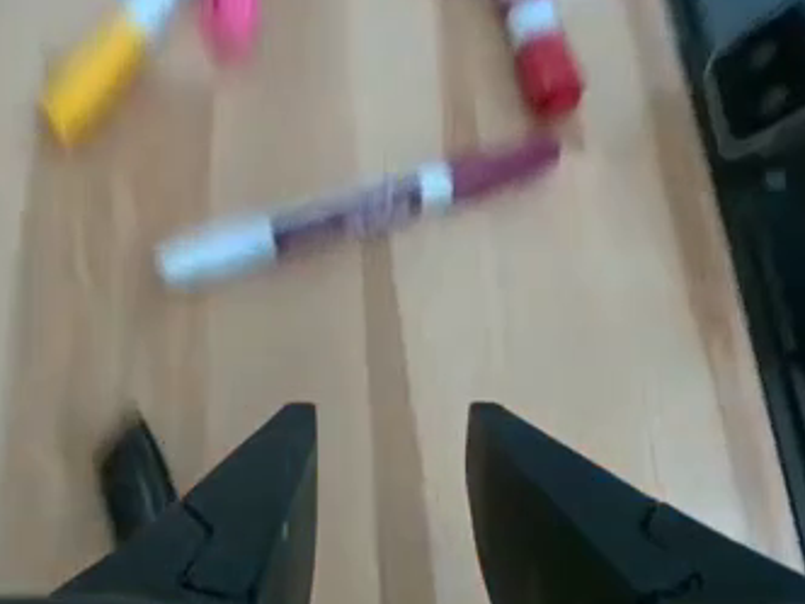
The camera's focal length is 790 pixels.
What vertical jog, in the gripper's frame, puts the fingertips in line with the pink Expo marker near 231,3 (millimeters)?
up 61mm
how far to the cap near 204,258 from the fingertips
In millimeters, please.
102mm
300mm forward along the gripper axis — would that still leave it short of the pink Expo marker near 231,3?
no
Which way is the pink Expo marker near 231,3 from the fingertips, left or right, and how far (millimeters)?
left 38mm
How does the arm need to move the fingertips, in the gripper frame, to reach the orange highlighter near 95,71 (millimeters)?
left 70mm, up 43mm, forward 115mm
